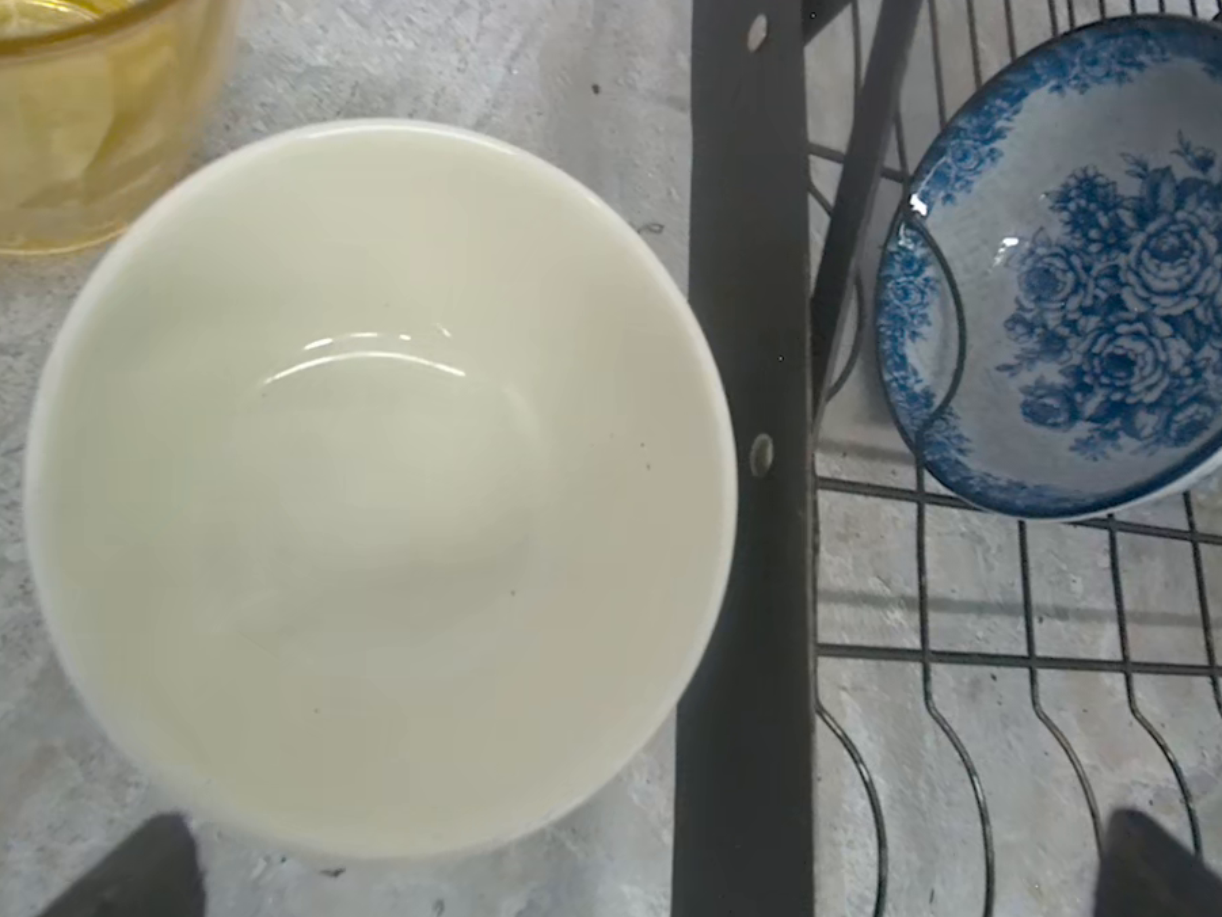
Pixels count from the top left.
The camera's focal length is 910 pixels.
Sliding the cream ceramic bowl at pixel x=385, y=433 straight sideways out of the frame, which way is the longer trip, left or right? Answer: right
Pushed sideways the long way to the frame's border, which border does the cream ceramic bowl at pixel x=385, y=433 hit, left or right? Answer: right
